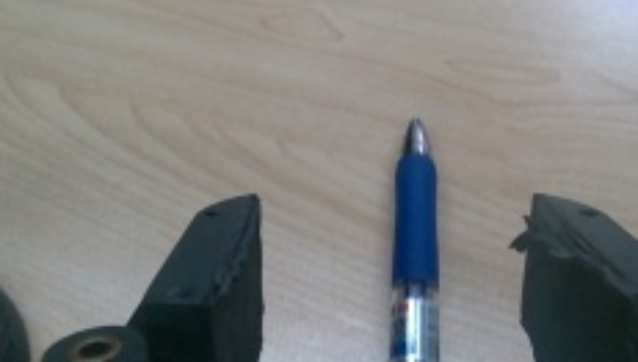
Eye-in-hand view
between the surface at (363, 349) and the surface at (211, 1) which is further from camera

surface at (211, 1)

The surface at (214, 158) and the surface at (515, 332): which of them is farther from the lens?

surface at (214, 158)

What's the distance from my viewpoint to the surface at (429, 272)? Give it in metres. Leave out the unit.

0.146

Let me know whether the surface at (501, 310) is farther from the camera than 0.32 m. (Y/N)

N

